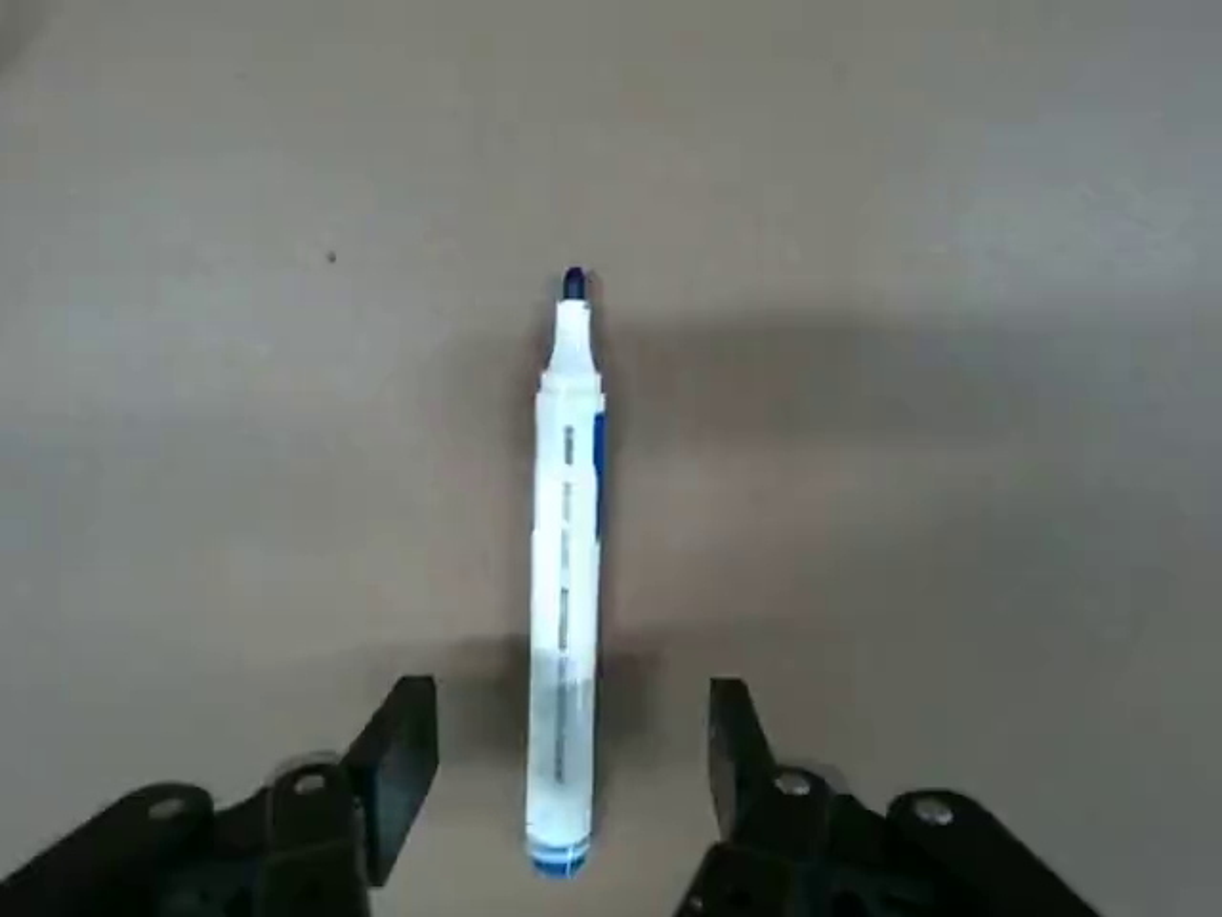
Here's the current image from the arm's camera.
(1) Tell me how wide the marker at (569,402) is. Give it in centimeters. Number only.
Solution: 1.4
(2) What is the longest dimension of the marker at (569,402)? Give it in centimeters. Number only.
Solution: 13.8
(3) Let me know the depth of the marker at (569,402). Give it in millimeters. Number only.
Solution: 155
